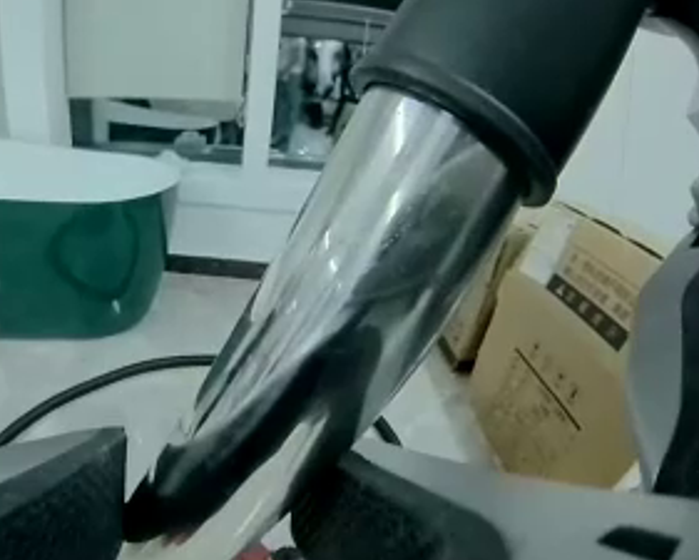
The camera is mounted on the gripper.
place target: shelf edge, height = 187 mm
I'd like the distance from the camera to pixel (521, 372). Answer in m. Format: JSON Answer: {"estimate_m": 0.992}
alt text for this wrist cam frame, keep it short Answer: Shiny metal tube near the gripper
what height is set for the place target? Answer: 187 mm
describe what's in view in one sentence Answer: A shiny metal tube with a black collar slants across the view between dark gripper pads, with a green tub, windows and a cardboard box behind it.
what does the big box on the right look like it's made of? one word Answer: Cardboard
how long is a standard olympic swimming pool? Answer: An Olympic swimming pool is 50 metres long.
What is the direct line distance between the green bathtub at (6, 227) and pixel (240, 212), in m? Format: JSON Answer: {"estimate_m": 0.882}
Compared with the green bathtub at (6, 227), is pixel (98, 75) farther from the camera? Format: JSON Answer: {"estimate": true}
